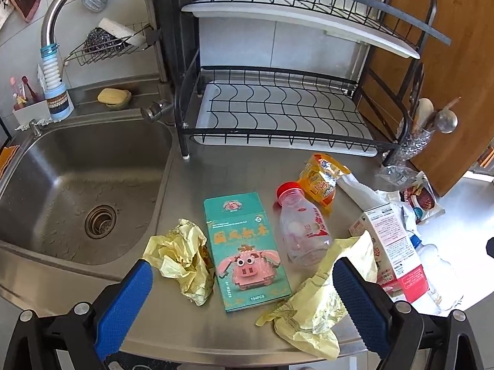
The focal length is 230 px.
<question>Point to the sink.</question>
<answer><74, 196></answer>
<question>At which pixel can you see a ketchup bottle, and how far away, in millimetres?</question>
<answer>Not in this picture.</answer>
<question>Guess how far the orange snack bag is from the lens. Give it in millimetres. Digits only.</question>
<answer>319</answer>
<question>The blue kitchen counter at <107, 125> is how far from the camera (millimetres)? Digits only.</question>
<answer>Not visible.</answer>
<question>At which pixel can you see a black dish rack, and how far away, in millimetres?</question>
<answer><280, 107>, 445 millimetres</answer>
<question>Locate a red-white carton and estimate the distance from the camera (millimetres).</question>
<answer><391, 251>, 255 millimetres</answer>
